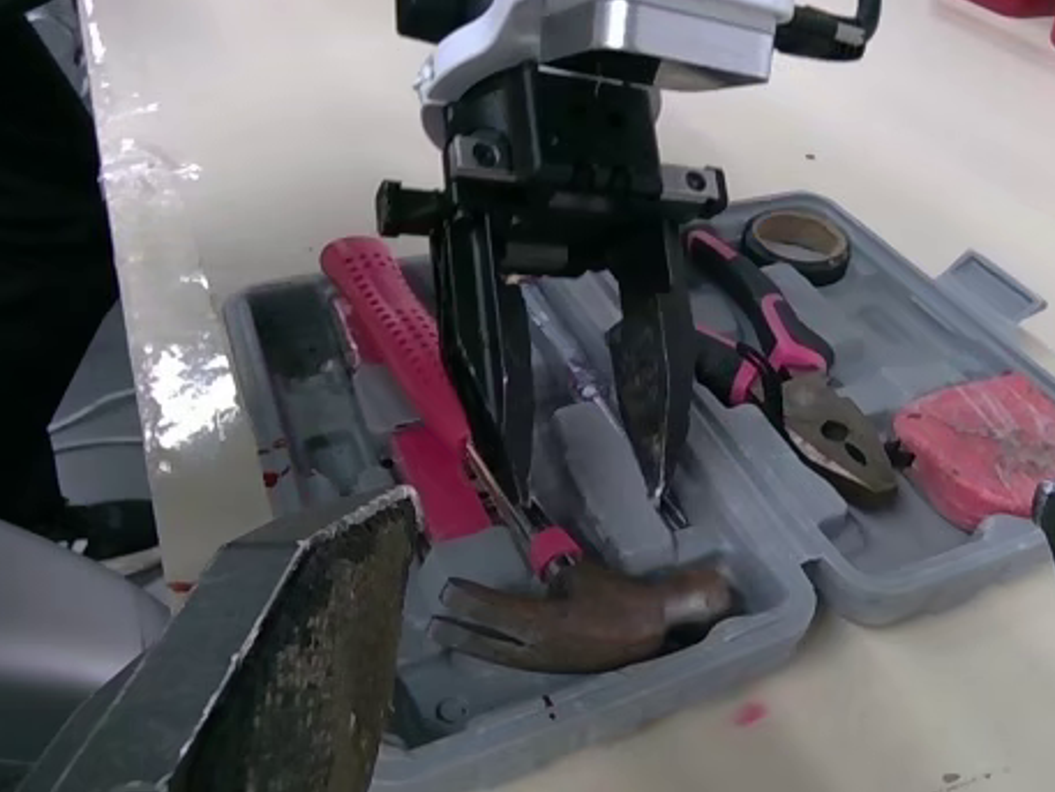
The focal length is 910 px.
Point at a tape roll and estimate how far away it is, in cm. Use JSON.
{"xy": [795, 238], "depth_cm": 37.1}
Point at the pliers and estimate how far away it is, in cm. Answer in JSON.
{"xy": [795, 377], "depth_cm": 29.1}
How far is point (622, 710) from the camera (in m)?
0.204
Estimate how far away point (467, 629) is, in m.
0.216
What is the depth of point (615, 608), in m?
0.218
